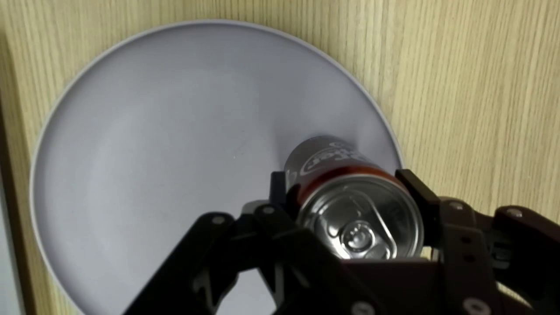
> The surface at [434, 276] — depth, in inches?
3.4 inches.
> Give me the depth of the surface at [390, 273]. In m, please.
0.089 metres.
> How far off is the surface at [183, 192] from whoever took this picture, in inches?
9.3 inches.
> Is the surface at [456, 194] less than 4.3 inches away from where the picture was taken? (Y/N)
N.
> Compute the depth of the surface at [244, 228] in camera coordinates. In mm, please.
118 millimetres.
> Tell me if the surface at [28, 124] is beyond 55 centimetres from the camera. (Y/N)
N.
